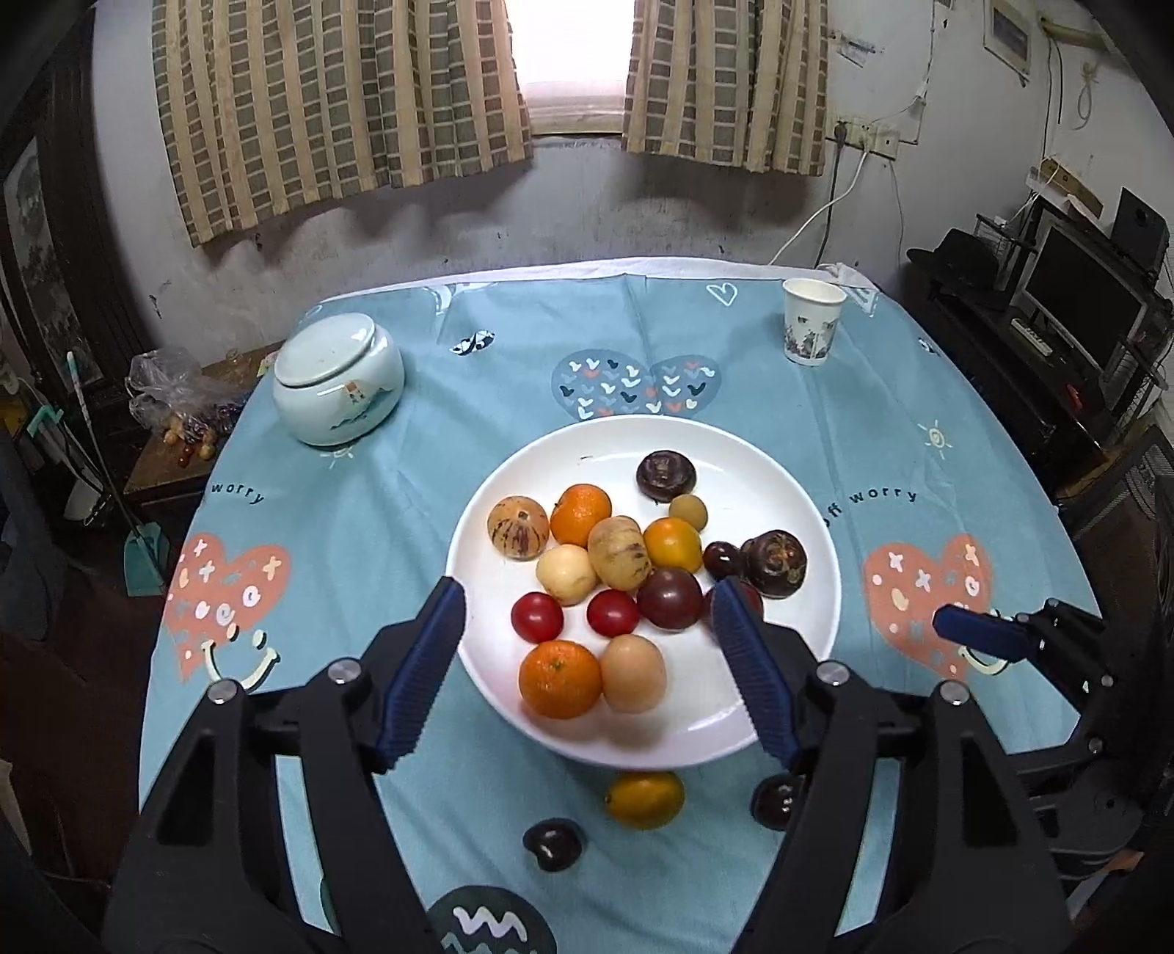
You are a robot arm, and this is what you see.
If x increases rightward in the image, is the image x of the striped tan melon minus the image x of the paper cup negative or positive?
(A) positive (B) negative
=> (B) negative
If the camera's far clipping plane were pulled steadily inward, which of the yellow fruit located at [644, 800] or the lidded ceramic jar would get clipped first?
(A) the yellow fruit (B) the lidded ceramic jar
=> (B) the lidded ceramic jar
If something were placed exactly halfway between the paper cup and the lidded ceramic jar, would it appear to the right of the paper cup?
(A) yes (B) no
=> (B) no
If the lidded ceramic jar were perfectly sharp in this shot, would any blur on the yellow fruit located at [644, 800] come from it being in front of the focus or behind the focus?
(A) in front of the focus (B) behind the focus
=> (A) in front of the focus
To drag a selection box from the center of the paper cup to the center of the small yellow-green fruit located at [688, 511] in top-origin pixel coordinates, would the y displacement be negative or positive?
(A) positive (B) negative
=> (A) positive
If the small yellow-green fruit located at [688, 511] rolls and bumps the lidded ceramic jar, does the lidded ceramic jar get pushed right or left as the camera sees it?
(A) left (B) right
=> (A) left
